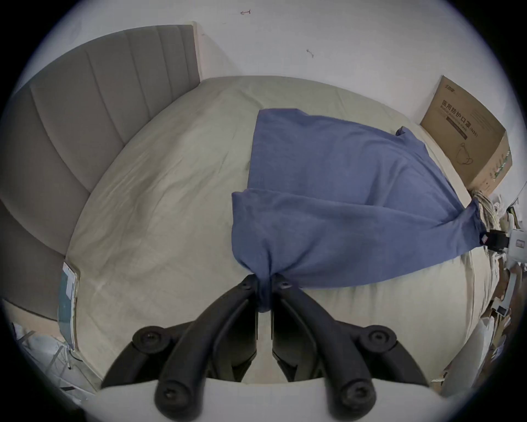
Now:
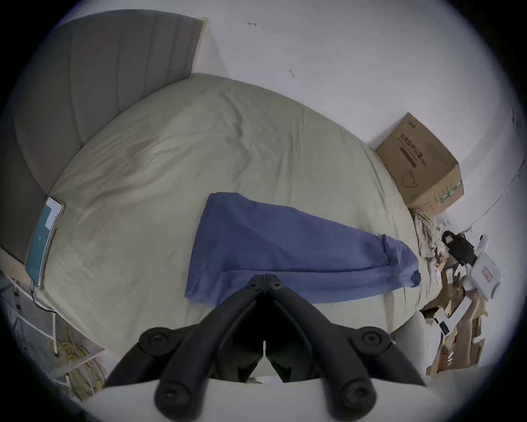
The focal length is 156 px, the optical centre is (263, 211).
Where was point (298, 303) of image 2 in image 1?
on the gripper
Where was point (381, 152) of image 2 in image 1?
[427, 125]
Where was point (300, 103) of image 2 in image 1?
[330, 85]
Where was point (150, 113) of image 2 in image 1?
[156, 136]
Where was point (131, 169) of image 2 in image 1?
[136, 220]
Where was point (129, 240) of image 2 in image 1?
[148, 323]
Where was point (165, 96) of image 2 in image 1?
[173, 112]
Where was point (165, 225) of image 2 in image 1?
[188, 305]
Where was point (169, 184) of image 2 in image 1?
[184, 239]
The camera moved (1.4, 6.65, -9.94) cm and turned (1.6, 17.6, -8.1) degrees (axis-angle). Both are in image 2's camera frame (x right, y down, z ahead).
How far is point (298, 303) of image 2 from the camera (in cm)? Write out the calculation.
In image 1: it moves with the camera, so can't triangulate
Depth by eye ≈ 7.1 cm
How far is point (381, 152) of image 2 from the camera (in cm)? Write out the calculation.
In image 1: (427, 125)
Lens distortion: too large to triangulate
Depth by eye ≈ 100.8 cm
